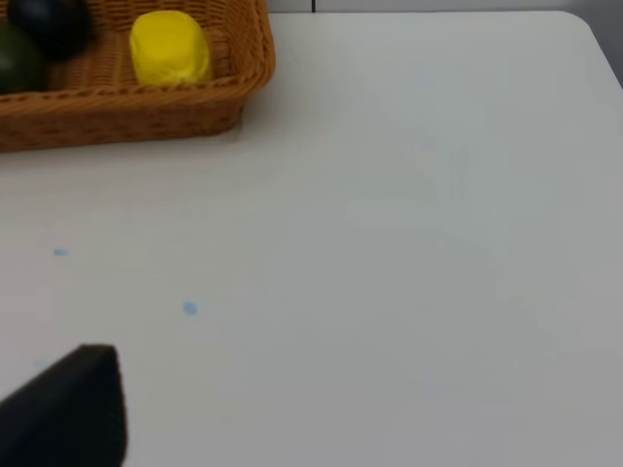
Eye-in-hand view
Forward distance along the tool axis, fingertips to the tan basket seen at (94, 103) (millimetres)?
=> Roughly 359mm.
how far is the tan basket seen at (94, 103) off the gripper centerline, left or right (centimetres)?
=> Left by 18.5cm.
